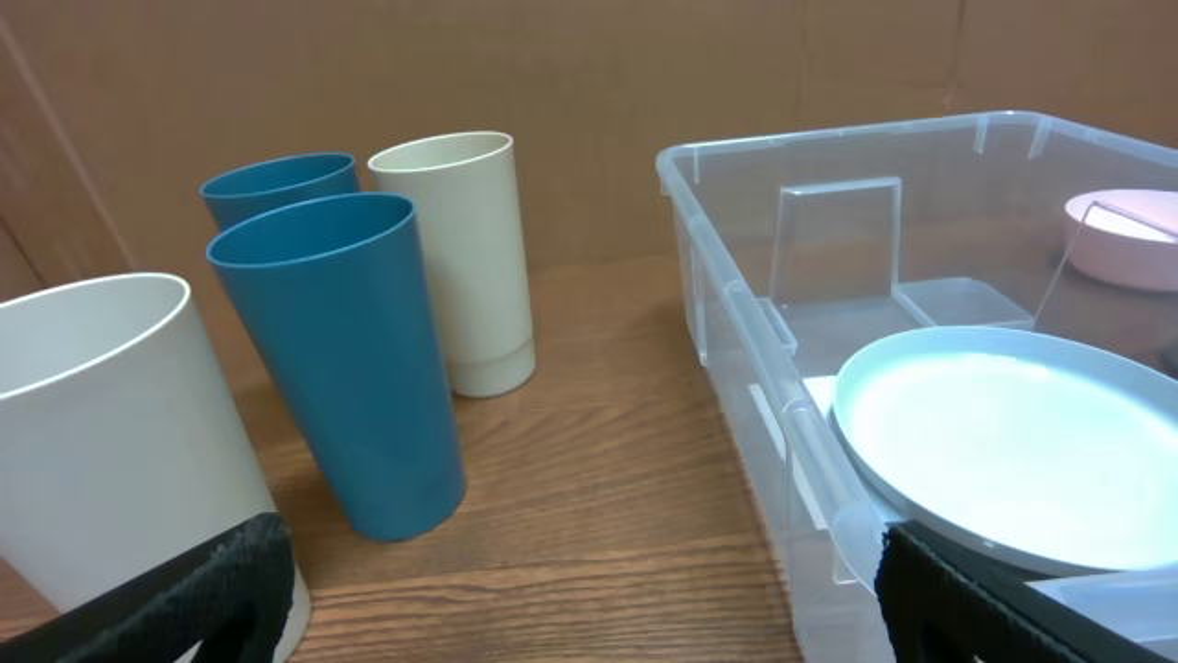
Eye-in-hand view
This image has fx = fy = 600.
I want the one farther from the camera, the blue cup at x=321, y=269 or the container at x=873, y=231.
the container
What's the overall length of the blue cup at x=321, y=269? Give it in mm.
179 millimeters
Hey, how wide's the blue cup at x=321, y=269? Give it in mm.
75 millimeters
